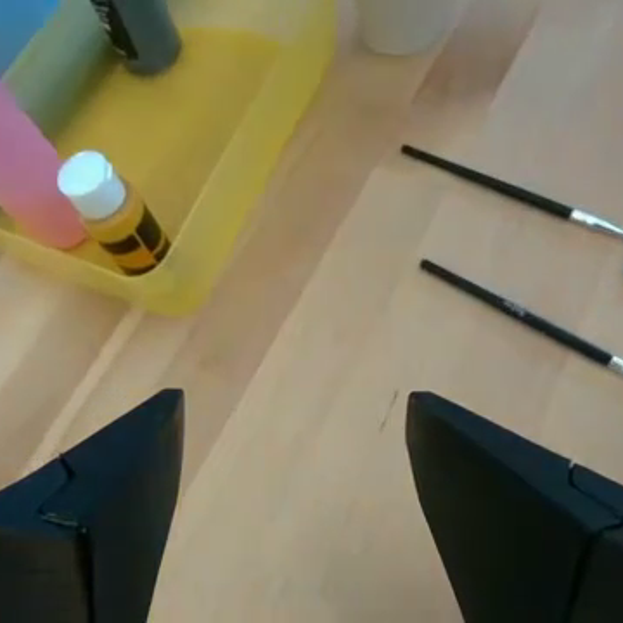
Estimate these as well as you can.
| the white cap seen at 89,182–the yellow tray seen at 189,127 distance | 15.9 cm |
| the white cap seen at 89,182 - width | 3.4 cm |
